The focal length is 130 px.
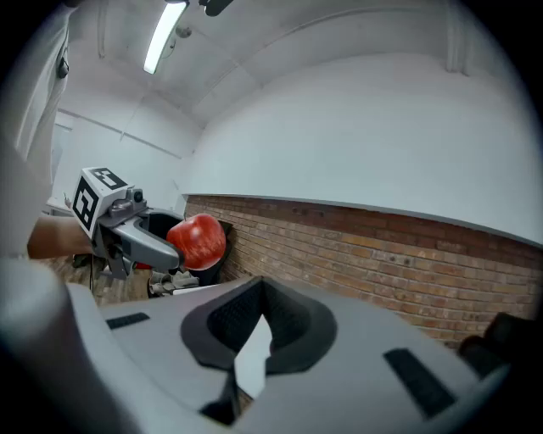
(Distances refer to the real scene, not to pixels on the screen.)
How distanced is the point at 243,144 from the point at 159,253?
1322mm

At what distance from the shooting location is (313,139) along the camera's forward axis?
29.67 inches

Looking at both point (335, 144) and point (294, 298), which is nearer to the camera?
point (294, 298)

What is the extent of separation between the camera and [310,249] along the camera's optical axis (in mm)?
776

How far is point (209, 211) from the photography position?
5.128 ft

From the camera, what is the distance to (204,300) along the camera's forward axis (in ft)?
0.201

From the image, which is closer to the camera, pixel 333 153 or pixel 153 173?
pixel 333 153

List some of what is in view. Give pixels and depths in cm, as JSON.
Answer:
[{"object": "apple", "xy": [196, 241], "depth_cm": 13.5}]

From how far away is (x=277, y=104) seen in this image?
104.2 centimetres

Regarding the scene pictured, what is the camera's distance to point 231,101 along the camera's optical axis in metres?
1.613

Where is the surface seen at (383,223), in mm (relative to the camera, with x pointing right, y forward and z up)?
(626, 564, -39)

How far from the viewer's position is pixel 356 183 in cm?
56.7

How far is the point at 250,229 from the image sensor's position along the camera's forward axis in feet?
3.593

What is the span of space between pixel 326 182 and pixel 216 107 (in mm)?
2370

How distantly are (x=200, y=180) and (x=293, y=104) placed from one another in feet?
4.681

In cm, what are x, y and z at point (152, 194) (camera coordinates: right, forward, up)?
(-192.3, 166.4, 35.7)

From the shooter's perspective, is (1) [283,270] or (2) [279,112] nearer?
(1) [283,270]

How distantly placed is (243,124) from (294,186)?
1.147 metres
